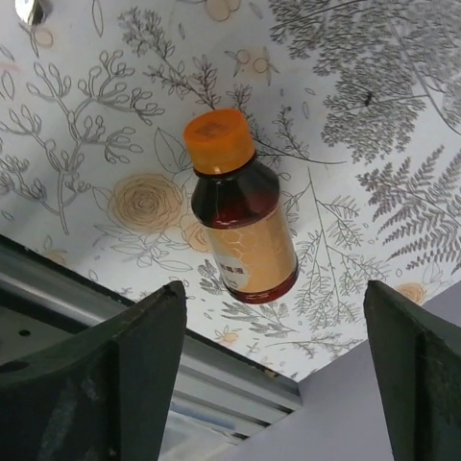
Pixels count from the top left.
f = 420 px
Q: Is the orange cap at (217, 136) thinner than 0.4 inches across? Write 1 for yes and 0 for no.
A: 0
Q: what move in the camera's directions, left/right, up/down and forward/back, gets the bottle at (240, 215) to where the orange cap at (217, 136) is? In inches, please. Positive means right and down and forward.
A: (-0.3, -1.1, -0.6)
